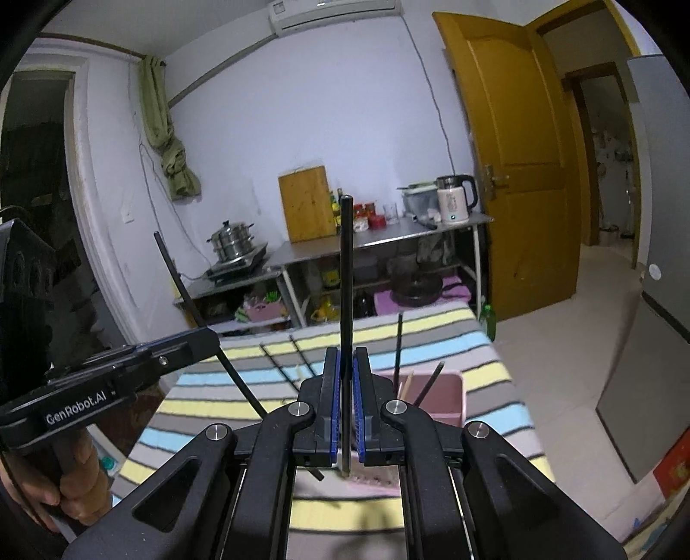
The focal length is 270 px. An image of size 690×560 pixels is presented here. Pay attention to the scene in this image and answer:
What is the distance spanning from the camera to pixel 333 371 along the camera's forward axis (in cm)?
9.8

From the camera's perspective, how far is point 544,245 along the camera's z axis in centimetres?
130.1

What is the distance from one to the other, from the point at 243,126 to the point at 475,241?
1.58 meters

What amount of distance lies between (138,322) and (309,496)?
4.416 feet

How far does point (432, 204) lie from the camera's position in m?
1.36

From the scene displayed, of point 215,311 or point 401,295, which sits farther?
point 215,311

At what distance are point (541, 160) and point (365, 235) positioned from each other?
118.5 cm

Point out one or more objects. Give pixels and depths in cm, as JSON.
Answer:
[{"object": "pink utensil holder", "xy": [446, 398], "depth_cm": 27.2}]

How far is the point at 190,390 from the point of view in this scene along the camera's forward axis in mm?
546

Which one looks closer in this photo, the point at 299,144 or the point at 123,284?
the point at 123,284

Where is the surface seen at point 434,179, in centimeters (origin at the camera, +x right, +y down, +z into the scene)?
(58.3, -69.6, 152.2)

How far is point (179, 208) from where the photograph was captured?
1.53m

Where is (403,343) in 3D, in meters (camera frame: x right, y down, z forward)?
(0.130, 0.118, 0.547)

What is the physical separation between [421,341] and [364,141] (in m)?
1.37

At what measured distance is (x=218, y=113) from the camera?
1.37 meters

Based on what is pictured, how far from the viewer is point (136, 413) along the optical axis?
138.2 cm

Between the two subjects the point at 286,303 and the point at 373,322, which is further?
the point at 286,303

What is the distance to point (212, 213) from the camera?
65.20 inches
